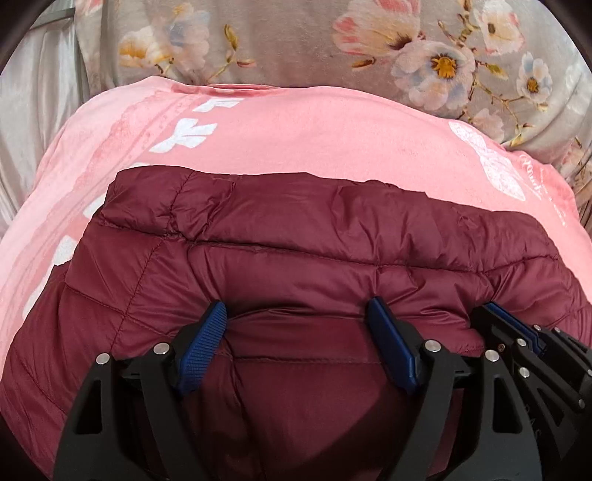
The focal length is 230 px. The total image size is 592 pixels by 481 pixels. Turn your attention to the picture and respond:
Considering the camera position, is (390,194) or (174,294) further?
(390,194)

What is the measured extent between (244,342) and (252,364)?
0.01m

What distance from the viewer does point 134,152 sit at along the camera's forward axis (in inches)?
11.38

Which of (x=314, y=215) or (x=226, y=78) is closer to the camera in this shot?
(x=314, y=215)

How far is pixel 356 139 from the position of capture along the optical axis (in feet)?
1.01

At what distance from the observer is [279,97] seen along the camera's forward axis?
40.4 centimetres

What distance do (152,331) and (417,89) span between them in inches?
24.39

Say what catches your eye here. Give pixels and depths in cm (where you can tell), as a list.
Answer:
- pink blanket (315,126): 33.1 cm
- grey floral sheet (333,44)

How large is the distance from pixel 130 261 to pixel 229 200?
0.08 m

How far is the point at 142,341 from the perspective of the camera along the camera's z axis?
3.48 inches

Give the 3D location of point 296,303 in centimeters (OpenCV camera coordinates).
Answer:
(0.0, 3.1, 10.9)

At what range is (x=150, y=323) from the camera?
9.7 cm

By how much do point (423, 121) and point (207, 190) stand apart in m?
0.46

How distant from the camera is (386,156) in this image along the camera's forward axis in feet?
0.94

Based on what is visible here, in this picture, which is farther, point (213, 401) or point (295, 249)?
point (295, 249)

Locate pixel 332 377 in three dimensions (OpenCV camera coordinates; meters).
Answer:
(0.015, 0.057, 0.081)

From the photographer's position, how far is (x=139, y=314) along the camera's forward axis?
0.10m

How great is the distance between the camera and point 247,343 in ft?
0.32
